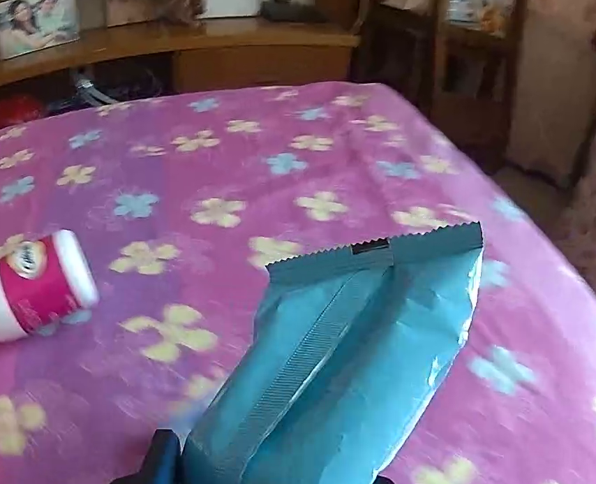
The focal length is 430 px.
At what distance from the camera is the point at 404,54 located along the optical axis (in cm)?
127.4

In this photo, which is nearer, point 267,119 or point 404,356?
point 404,356

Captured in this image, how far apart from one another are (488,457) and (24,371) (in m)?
0.26

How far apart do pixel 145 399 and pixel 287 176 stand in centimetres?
23.8

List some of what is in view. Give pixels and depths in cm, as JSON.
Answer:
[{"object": "blue wrapper", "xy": [345, 369], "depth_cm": 8.9}]

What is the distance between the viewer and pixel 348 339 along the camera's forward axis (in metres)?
0.09

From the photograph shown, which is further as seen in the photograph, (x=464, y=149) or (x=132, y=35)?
(x=464, y=149)

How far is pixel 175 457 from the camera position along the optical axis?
0.10 m

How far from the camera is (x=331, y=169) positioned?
1.295ft

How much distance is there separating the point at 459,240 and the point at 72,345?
0.21m

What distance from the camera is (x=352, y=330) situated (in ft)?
0.31

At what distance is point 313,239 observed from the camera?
0.31 m

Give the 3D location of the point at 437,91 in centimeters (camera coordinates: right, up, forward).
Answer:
(41.8, 45.9, 118.1)

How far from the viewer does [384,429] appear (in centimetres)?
8.2

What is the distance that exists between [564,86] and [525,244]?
1364mm

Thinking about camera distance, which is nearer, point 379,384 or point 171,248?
point 379,384

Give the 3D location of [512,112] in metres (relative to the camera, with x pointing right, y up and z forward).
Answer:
(0.737, 0.477, 1.305)

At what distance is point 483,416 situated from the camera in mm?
206
